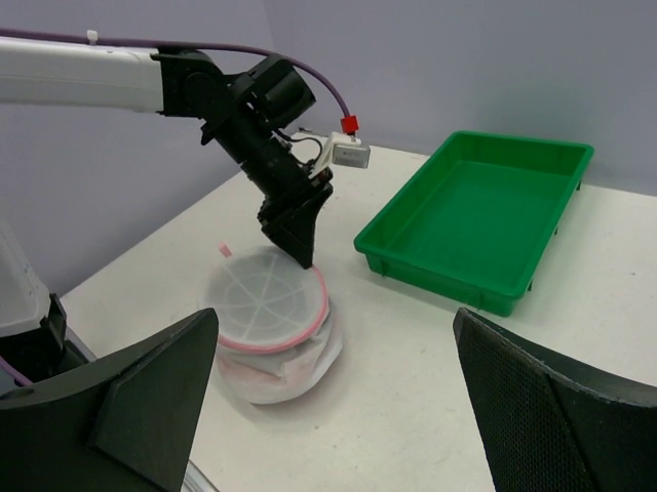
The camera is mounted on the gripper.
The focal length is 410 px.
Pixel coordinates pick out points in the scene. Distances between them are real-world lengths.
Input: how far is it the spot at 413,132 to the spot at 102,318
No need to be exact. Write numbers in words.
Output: seventy-two centimetres
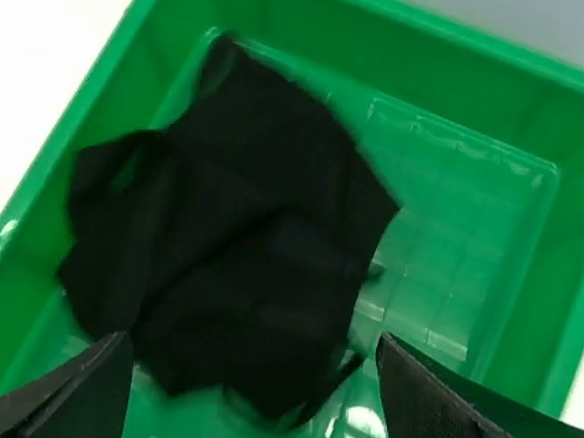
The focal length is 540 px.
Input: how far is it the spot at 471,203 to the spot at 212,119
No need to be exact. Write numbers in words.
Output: fourteen centimetres
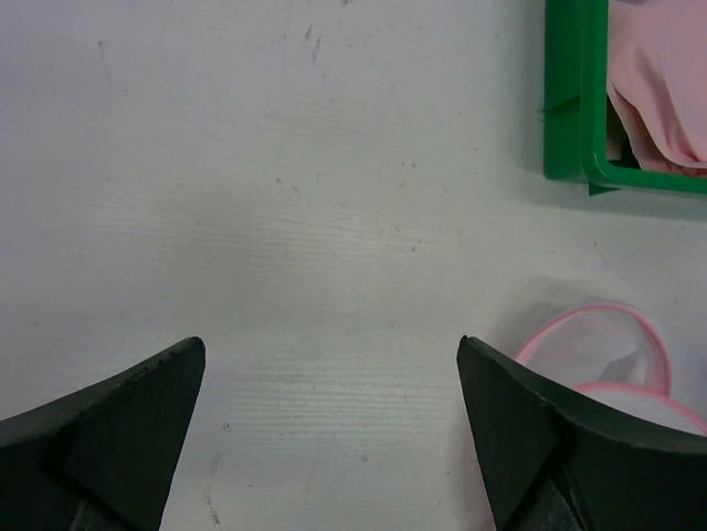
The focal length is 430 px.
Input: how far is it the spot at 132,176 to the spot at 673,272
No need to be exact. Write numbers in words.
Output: forty-three centimetres
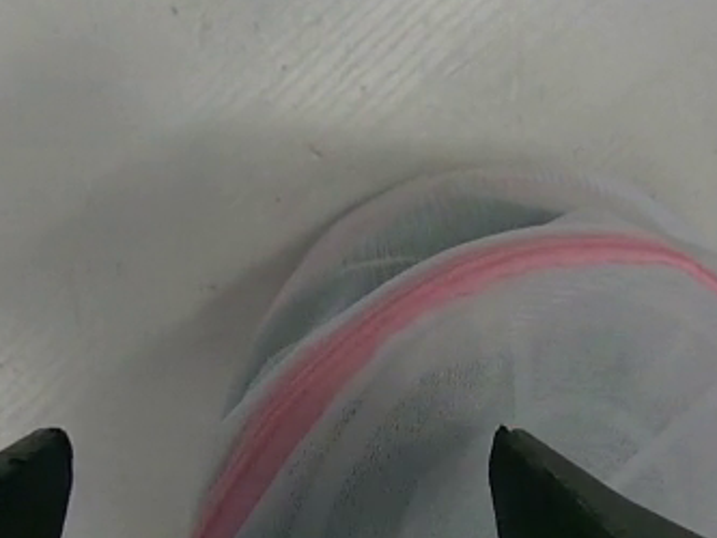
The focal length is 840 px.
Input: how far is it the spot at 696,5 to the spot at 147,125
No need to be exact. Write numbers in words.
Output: nineteen centimetres
